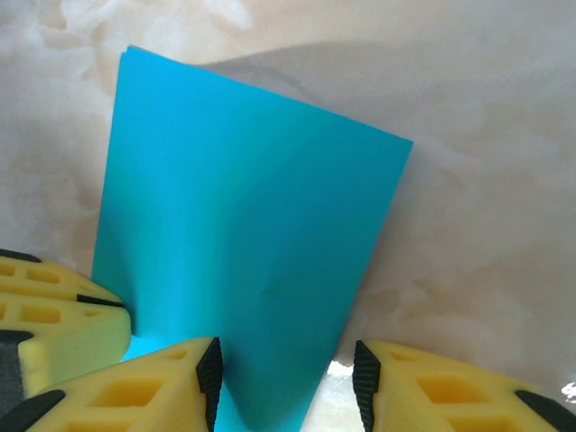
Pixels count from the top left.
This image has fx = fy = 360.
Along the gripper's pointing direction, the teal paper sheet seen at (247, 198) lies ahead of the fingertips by 0.9 in.
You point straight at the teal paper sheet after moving 0.5 in to the left and 1.4 in up.
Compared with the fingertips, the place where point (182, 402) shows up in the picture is lower.
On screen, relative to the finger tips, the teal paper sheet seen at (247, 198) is higher.
